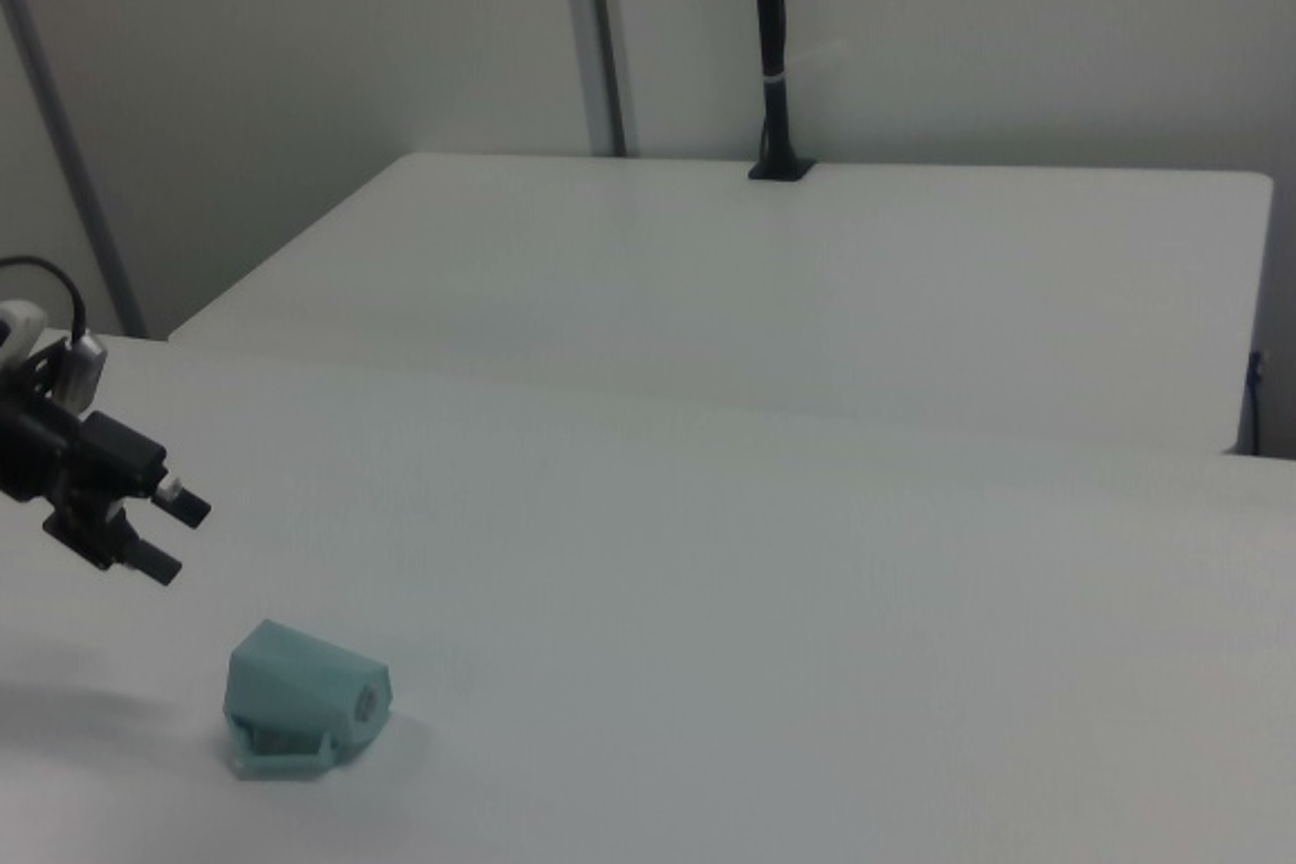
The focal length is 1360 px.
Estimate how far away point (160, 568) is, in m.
1.045
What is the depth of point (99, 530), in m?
1.023
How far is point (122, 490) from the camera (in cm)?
97.3
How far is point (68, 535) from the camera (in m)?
1.042
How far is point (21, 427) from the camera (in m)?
0.966
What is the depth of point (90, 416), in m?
0.959
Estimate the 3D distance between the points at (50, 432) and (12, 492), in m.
0.053
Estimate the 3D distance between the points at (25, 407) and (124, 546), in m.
0.132
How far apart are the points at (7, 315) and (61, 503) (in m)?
0.142
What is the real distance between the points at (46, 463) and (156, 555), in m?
0.115
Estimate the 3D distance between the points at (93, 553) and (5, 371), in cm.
15.5
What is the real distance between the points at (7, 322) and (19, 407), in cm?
6.1
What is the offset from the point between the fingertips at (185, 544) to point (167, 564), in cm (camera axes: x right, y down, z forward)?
-2.3, 1.7, 3.3
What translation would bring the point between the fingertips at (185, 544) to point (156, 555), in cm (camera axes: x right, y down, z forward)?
-3.2, 1.0, 3.2
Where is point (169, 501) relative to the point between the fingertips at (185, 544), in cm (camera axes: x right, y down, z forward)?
0.2, -3.3, -4.5
